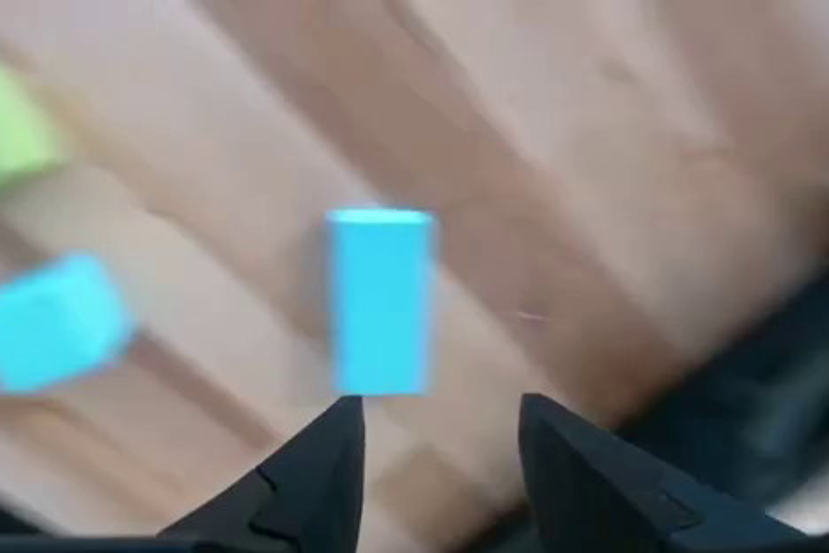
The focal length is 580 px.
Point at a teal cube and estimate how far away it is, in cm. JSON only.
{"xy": [46, 327], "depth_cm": 16.2}
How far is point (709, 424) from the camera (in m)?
0.224
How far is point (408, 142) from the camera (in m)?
0.182
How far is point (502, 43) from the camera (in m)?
0.173
